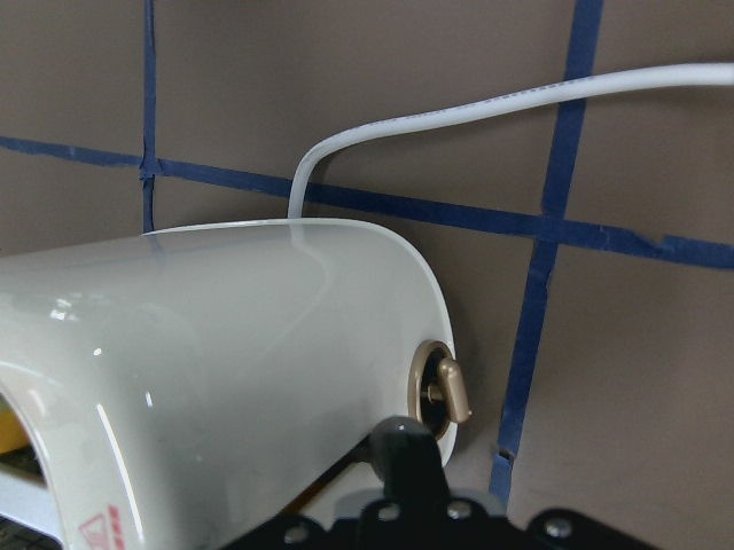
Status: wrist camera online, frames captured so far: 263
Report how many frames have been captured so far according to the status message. 263 frames
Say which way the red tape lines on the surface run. The tape lines are blue, not red, and they cross each other to form a grid.
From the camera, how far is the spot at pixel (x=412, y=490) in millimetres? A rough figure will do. 124 mm
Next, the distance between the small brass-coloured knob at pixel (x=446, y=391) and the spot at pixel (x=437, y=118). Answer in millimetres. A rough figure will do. 115 mm
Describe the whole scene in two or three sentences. A glossy white appliance-like object with rounded edges and a brass-coloured fitting on its side sits on a brownish surface marked with crossing lines of blue tape. A white cord runs from behind it towards the right edge of the photo. Dark gripper parts with visible screws reach in from the bottom.
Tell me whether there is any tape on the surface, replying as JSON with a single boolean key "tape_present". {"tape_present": true}
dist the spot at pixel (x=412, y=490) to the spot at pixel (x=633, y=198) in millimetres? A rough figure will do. 143 mm
